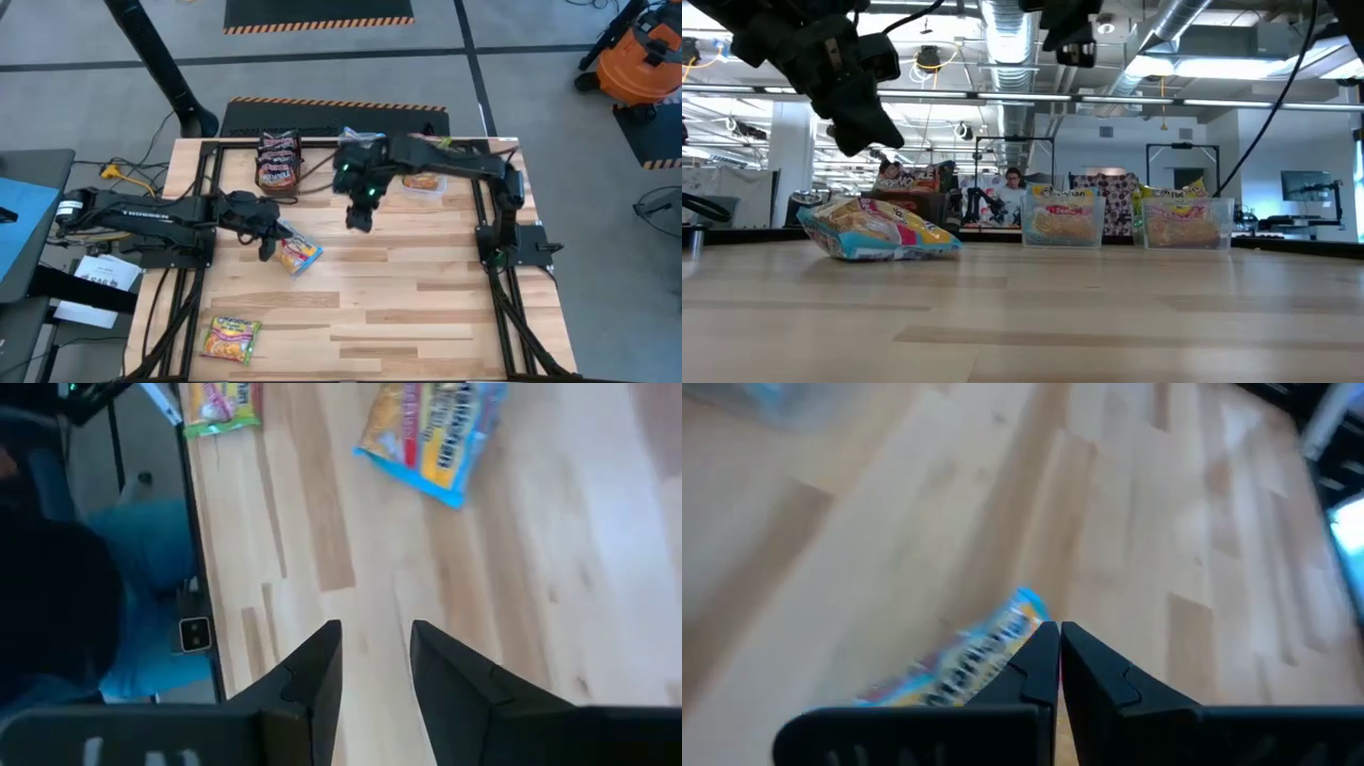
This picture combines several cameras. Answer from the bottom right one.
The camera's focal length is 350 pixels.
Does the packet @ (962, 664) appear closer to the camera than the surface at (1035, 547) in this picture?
yes
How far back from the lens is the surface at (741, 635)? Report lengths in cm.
18.3 cm
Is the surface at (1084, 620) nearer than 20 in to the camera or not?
yes
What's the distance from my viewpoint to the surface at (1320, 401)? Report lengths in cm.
55.1 cm
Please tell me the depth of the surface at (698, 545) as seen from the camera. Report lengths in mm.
197 mm
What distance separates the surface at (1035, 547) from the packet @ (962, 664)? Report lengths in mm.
131 mm
